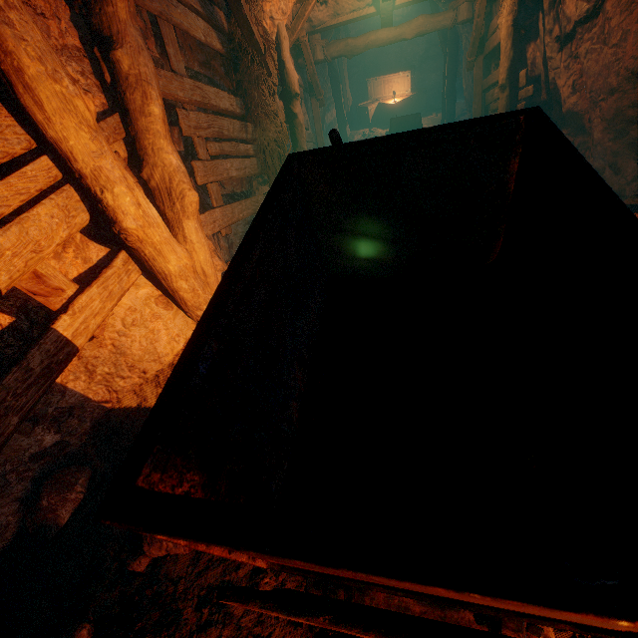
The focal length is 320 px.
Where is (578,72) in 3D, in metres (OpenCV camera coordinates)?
(3.99, -3.79, 4.91)

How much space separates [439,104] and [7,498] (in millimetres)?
19853

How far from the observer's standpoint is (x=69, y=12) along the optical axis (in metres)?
2.39

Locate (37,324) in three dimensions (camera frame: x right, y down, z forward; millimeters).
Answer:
(-1923, 37, 2178)

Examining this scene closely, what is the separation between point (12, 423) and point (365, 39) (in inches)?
409

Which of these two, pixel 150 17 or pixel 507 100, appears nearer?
pixel 150 17

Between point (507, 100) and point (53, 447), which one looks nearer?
point (53, 447)

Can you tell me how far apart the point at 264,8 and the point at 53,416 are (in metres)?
6.69

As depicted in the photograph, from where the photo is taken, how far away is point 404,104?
14.5 metres

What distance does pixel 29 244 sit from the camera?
6.18 feet

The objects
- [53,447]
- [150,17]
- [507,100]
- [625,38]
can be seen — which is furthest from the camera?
[507,100]

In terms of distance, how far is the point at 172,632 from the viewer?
1.54 meters

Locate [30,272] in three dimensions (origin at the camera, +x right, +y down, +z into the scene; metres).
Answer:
(-1.76, -0.28, 1.95)

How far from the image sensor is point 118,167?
2197 millimetres

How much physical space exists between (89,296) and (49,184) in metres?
0.73

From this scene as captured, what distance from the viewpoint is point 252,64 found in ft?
15.8

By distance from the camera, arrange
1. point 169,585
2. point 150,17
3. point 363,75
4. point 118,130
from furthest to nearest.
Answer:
point 363,75
point 150,17
point 118,130
point 169,585

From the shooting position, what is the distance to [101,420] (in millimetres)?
2541

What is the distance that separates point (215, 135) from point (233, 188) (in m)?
1.52

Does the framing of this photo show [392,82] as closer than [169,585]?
No

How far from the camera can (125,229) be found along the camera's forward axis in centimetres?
228

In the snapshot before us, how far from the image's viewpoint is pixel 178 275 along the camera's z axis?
2756 millimetres

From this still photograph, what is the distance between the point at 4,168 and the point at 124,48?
123 centimetres
